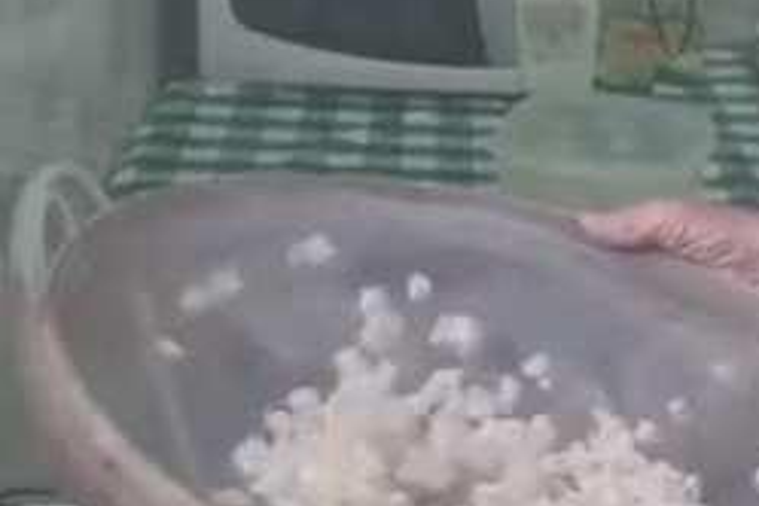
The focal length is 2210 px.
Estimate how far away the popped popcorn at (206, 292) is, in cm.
116.0
